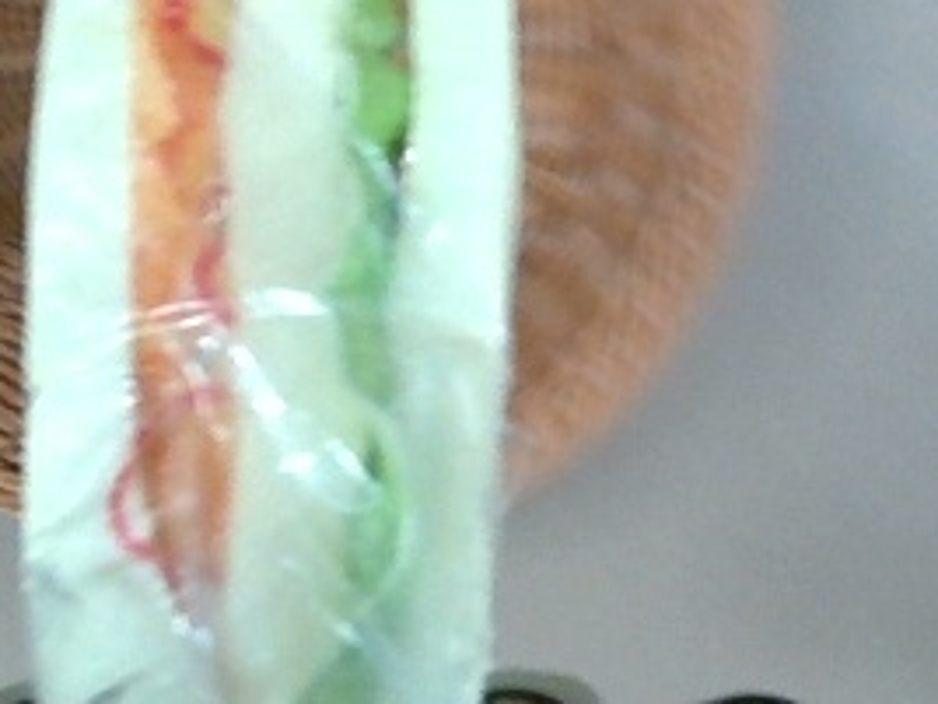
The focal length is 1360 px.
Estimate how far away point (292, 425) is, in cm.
10.2
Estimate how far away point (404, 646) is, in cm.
10.2
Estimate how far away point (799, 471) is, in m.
0.415
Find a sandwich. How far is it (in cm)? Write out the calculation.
Pixel: (278, 355)
Edge pixels: (30, 398), (503, 404)
Apparent size = sqrt((503 - 30)^2 + (404 - 398)^2) = 473 px
True size ≈ 3.6 cm
Depth = focal length * true size / apparent size = 1360 * 3.6 / 473 = 10.4 cm
